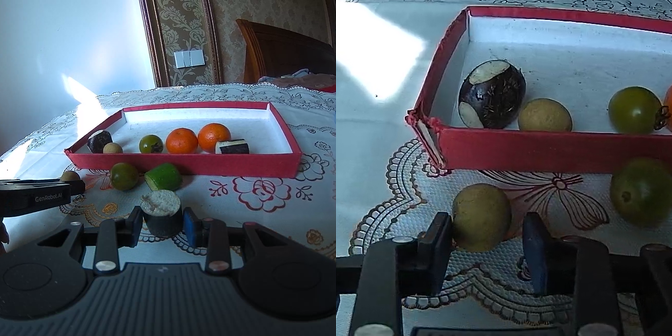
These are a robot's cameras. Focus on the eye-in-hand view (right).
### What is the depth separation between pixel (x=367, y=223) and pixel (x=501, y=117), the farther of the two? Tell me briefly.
Around 43 millimetres, I think.

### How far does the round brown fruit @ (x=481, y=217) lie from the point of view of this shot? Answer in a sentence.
I'd say 151 millimetres.

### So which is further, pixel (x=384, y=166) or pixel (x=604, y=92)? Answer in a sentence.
That's pixel (x=604, y=92).

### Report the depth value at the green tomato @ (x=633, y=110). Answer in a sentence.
I'd say 217 millimetres.

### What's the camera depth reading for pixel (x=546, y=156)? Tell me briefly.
About 194 millimetres.

